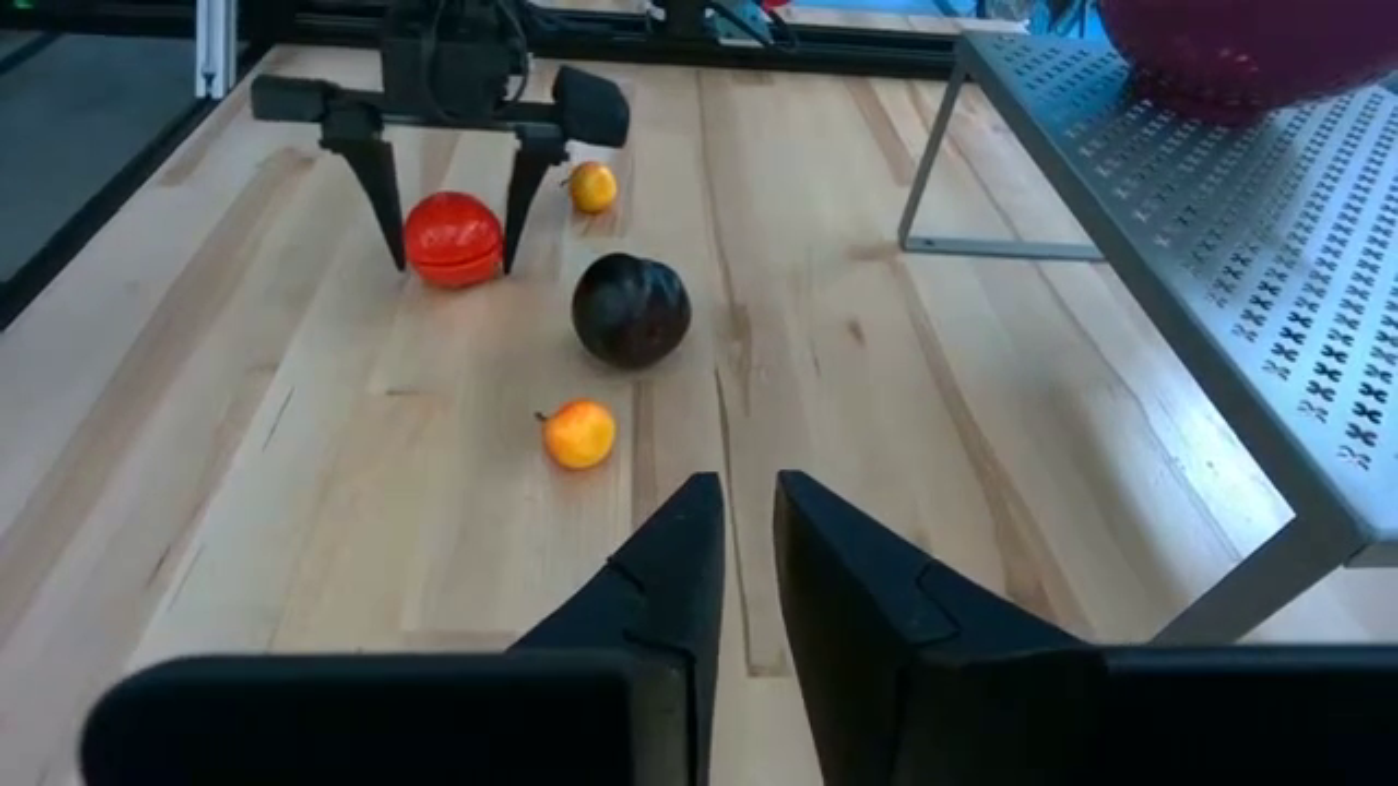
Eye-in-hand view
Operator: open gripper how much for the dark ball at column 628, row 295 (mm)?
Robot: ~57 millimeters
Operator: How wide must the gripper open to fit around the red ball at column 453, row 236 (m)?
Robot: ~0.051 meters
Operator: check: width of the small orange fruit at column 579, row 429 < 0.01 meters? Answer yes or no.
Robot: No
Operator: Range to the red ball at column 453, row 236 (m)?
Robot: ~0.384 meters
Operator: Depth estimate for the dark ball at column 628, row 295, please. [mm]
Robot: ~342 millimeters
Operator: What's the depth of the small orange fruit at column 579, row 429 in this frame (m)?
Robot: ~0.315 meters
